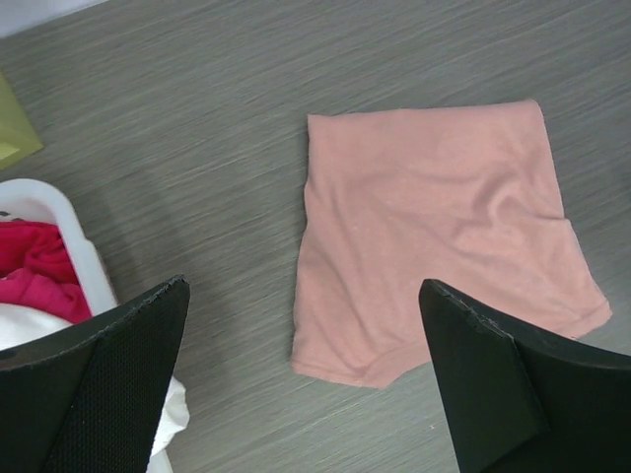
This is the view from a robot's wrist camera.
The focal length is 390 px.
Seen from the wrist camera, the white garment @ 23,324 is offset from the fingertips by 7.3 inches to the left.
Aligning the TCP with the white basket @ 30,199 requires a shift to the left.
Measured along the approach axis, the fingertips are short of the white basket @ 30,199 by 4.6 inches.
